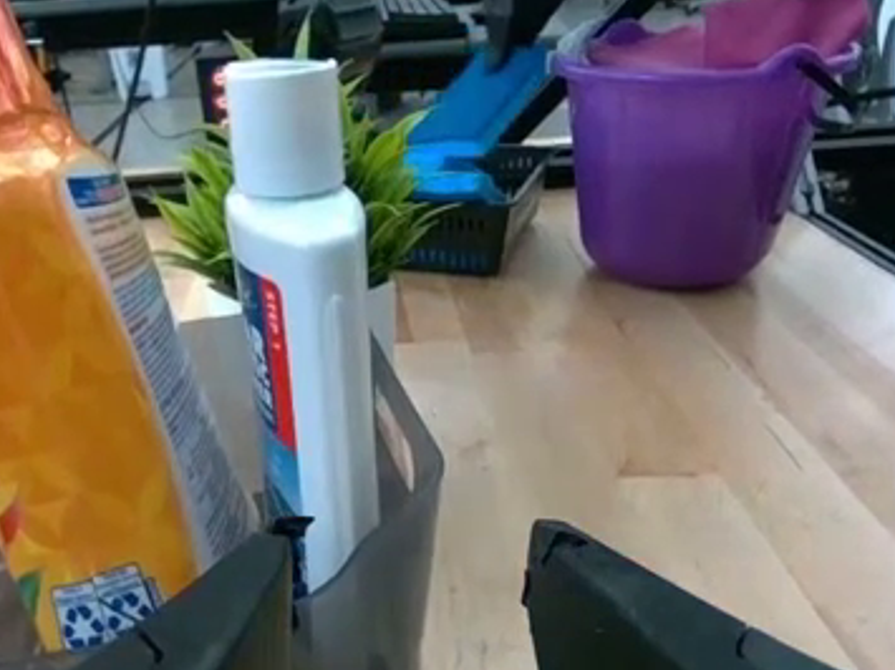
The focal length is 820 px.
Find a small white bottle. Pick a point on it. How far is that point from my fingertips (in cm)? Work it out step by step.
Where the fingertips would meet: pixel (415, 557), depth: about 11.0 cm
Small white bottle: pixel (296, 217), depth: about 18.6 cm
Ahead = object depth - fingertip depth = 18.6 - 11.0 = 7.6 cm
Right of the fingertips: about -2.0 cm
Down from the fingertips: about -6.4 cm
Distance = sqrt(ahead^2 + right^2 + down^2) = sqrt(7.6^2 + (-2.0)^2 + (-6.4)^2) = 10.1 cm
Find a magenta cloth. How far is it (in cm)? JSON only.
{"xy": [767, 23], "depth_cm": 45.8}
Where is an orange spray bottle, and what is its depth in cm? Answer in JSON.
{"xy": [6, 245], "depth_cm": 19.1}
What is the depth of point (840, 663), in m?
0.255
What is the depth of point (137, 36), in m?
1.135
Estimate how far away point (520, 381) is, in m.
0.422
